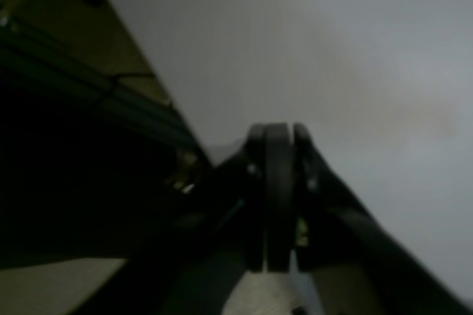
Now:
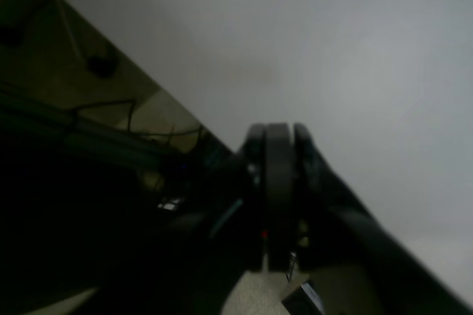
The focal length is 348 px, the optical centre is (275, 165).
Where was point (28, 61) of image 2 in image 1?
[104, 23]
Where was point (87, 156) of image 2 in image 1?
[120, 124]
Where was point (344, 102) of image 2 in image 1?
[356, 126]
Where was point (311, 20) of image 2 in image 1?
[341, 14]
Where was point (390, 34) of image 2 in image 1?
[438, 47]
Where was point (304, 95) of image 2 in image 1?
[310, 108]
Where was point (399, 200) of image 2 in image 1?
hidden
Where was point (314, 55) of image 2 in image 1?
[334, 59]
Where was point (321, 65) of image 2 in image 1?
[339, 73]
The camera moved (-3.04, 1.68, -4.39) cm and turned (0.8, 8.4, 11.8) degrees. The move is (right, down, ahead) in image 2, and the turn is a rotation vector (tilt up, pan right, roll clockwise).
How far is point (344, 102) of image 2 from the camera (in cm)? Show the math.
In image 1: (356, 126)
Lens distortion: small
Corrected for the turn = (356, 126) rotated by (-0.8, -8.4, -11.8) degrees = (295, 121)
Disparity in x = 295 − 344 = -49 px
Pixels from centre = 295 − 275 = 20 px
Depth = (focal length × move right − pixels from centre × move ahead) / disparity = (348 × (-3.04) − 20 × (-4.39)) / (-49) = (-1057.92 − (-87.8)) / (-49) = -970.12 / (-49) = 19.8 cm
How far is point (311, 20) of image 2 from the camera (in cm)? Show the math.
In image 1: (341, 14)
Lens distortion: small
Corrected for the turn = (341, 14) rotated by (-0.8, -8.4, -11.8) degrees = (258, 16)
Disparity in x = 258 − 311 = -53 px
Pixels from centre = 258 − 275 = -17 px
Depth = (focal length × move right − pixels from centre × move ahead) / disparity = (348 × (-3.04) − (-17) × (-4.39)) / (-53) = (-1057.92 − 74.63) / (-53) = -1132.55 / (-53) = 21.4 cm
